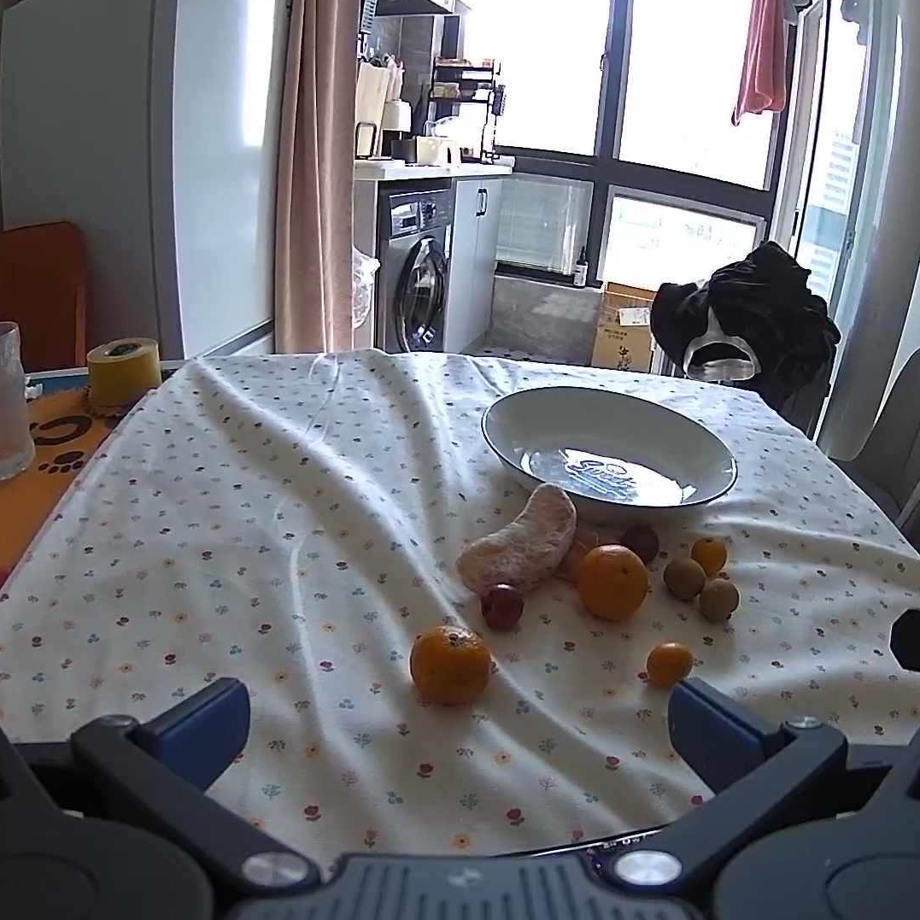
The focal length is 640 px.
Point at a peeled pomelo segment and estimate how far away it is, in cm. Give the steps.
Pixel: (519, 547)
Edge pixels: (503, 526), (547, 578)
Size in the image = √((547 - 503)² + (578 - 526)²) = 68 px
Real size ≈ 4.4 cm
Depth = focal length × real size / size in the image = 640 × 4.4 / 68 = 41.4 cm
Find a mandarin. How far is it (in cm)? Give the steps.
Pixel: (451, 663)
Edge pixels: (409, 666), (494, 666)
Size in the image = 494 - 409 = 85 px
Real size ≈ 4.1 cm
Depth = focal length × real size / size in the image = 640 × 4.1 / 85 = 30.9 cm
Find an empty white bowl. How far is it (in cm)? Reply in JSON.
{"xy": [612, 458], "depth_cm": 54.2}
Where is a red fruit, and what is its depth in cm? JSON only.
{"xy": [502, 606], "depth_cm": 35.5}
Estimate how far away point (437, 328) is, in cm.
234.9
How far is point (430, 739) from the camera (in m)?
0.29
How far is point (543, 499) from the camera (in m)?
0.41
